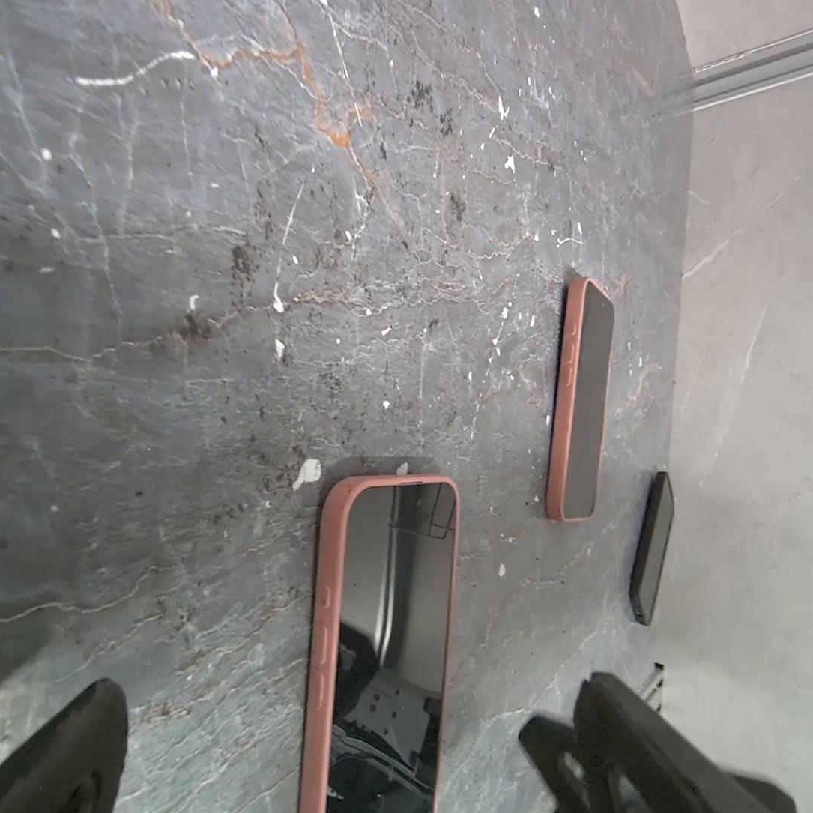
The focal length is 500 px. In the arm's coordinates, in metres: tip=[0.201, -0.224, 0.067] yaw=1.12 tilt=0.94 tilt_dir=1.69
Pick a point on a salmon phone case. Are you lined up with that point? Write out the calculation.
Salmon phone case: at (588, 329)
Where the gripper would land if lowered straight down: (182, 632)
Offset right in the picture ≈ 0.279 m
Offset up in the picture ≈ 0.106 m
Picture right, in the arm's axes = (cos(yaw), sin(yaw)) = (cos(1.12), sin(1.12)) = (0.436, 0.900)
Picture up, in the arm's axes = (-sin(yaw), cos(yaw)) = (-0.900, 0.436)
Move = offset right × picture right + offset up × picture up = 0.279 × (0.436, 0.900) + 0.106 × (-0.900, 0.436) = (0.026, 0.297) m
New position = tip + move = (0.201, -0.224) + (0.026, 0.297) = (0.227, 0.073) m
Length of the move = √(0.026² + 0.297²) = 0.298 m
Lined up (within 0.02 m)? 0.298 ≥ 0.02, so no
